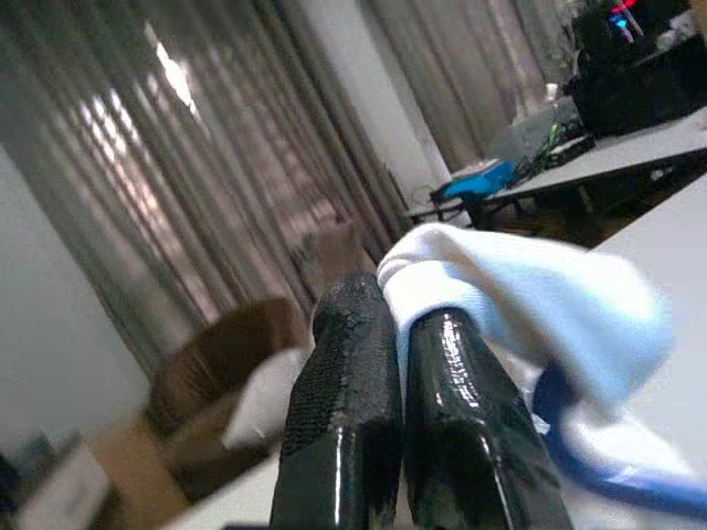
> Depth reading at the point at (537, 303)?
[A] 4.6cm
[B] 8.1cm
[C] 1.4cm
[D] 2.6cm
[B] 8.1cm
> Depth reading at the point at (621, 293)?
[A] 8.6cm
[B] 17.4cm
[A] 8.6cm
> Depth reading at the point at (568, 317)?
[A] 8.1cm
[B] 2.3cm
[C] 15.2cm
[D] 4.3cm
[A] 8.1cm
